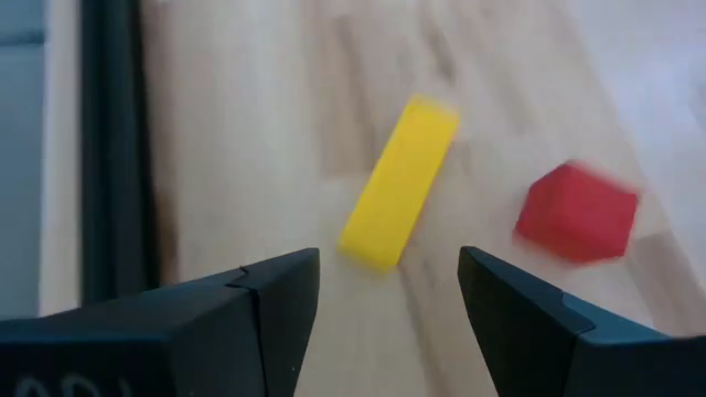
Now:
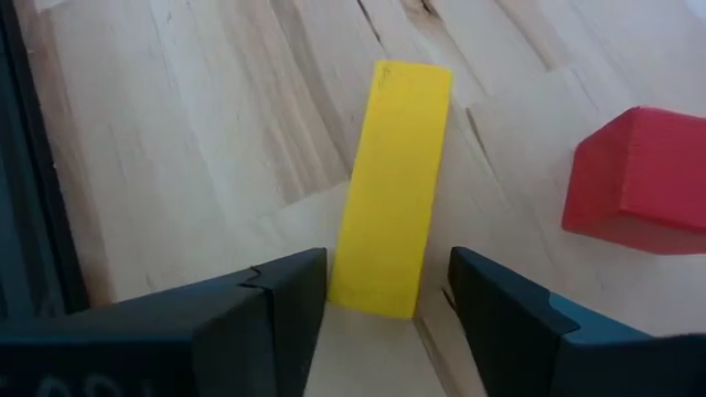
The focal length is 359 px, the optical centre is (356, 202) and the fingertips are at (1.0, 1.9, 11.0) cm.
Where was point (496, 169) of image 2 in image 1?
[474, 190]
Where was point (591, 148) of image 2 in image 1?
[539, 186]
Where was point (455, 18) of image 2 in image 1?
[467, 80]
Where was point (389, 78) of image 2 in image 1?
[413, 116]
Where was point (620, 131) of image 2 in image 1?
[557, 175]
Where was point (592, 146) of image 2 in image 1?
[540, 184]
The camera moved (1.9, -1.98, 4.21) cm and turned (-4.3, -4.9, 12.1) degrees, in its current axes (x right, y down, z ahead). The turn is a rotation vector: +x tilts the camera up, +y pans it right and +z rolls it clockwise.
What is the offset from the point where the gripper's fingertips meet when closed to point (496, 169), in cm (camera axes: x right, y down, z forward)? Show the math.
In image 1: (474, 190)
Lens distortion: small
Corrected for the turn = (474, 190) rotated by (4.3, 4.9, -12.1) degrees = (502, 133)
Disparity in y = 133 - 169 = -36 px
Pixels from centre = 133 - 202 = -69 px
Depth = (focal length * move down - pixels from centre * move ahead) / disparity = (359 * (-1.98) - (-69) * 4.21) / (-36) = (-710.82 - (-290.49)) / (-36) = -420.33 / (-36) = 11.7 cm
Right of the camera = (x - centre x) * depth / focal length = (496 - 356) * 11.7 / 359 = 4.6 cm
Down from the camera = (y - centre y) * depth / focal length = (169 - 202) * 11.7 / 359 = -1.1 cm
Offset = (right, down, depth) - fingertips = (4.6, -1.1, 11.7) - (1.0, 1.9, 11.0) = (3.6, -3.0, 0.7) cm
Between the fingers? no
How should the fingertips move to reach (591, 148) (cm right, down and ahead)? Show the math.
In image 1: (539, 186)
Lens distortion: small
Corrected for the turn = (539, 186) rotated by (4.3, 4.9, -12.1) degrees = (571, 114)
Disparity in y = 114 - 148 = -34 px
Pixels from centre = 114 - 202 = -88 px
Depth = (focal length * move down - pixels from centre * move ahead) / disparity = (359 * (-1.98) - (-88) * 4.21) / (-34) = (-710.82 - (-370.48)) / (-34) = -340.34 / (-34) = 10.0 cm
Right of the camera = (x - centre x) * depth / focal length = (591 - 356) * 10.0 / 359 = 6.5 cm
Down from the camera = (y - centre y) * depth / focal length = (148 - 202) * 10.0 / 359 = -1.5 cm
Offset = (right, down, depth) - fingertips = (6.5, -1.5, 10.0) - (1.0, 1.9, 11.0) = (5.5, -3.4, -1.0) cm
Between the fingers? no
